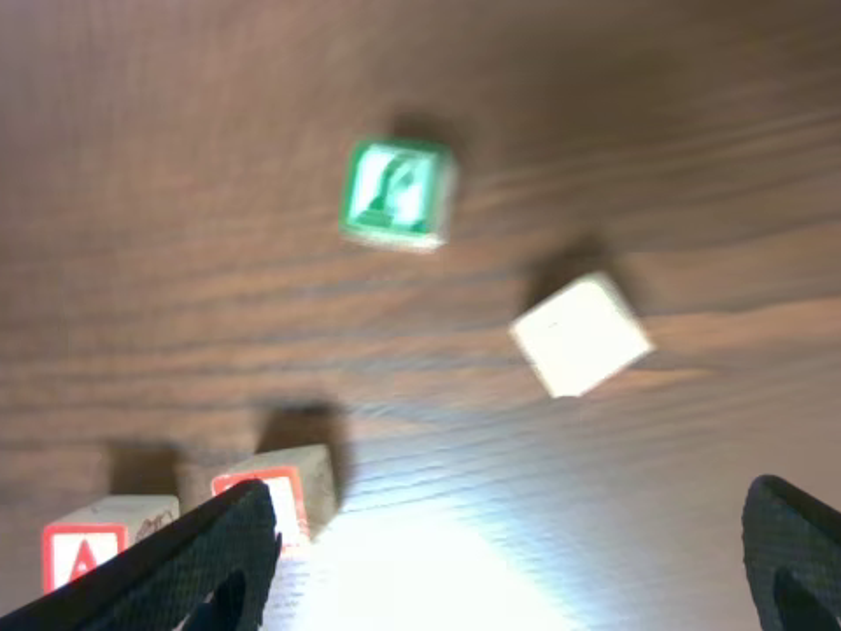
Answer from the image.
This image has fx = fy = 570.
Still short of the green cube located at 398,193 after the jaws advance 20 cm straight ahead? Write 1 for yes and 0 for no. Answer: 0
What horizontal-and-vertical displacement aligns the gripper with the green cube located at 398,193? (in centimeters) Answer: Left 3.4 cm, up 2.9 cm.
